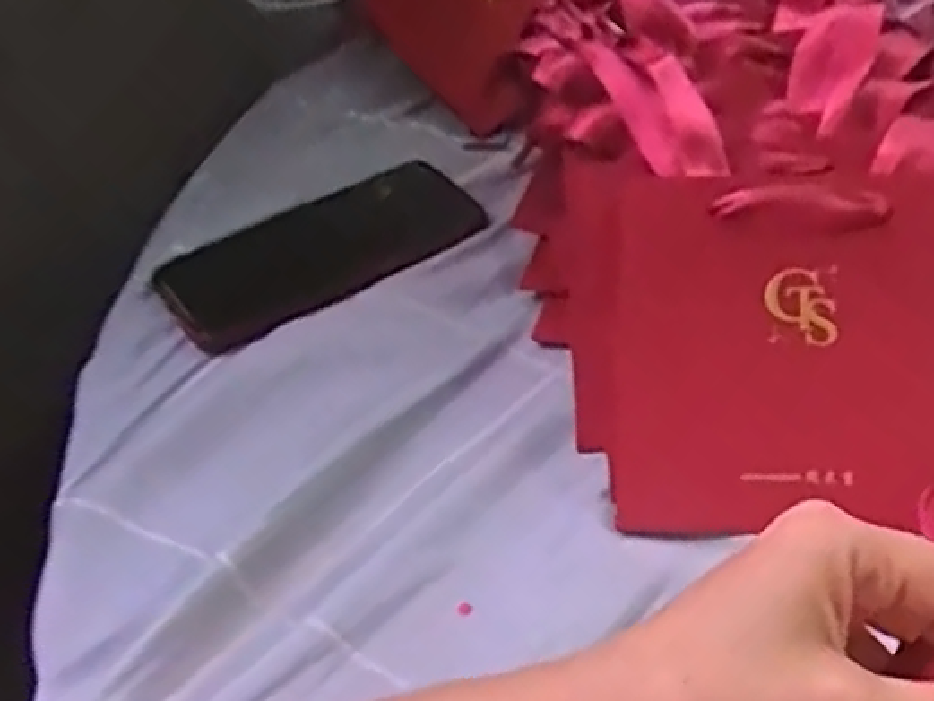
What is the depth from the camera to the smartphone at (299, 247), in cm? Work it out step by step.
Edges: (175, 319), (460, 186)
True size across the line of sight ≈ 16.5 cm
Size in pixels = sqrt((460 - 175)^2 + (319 - 186)^2) = 315 px
Focal length ≈ 1020 px
Depth = focal length * true size / size in pixels = 1020 * 16.5 / 315 = 53.4 cm
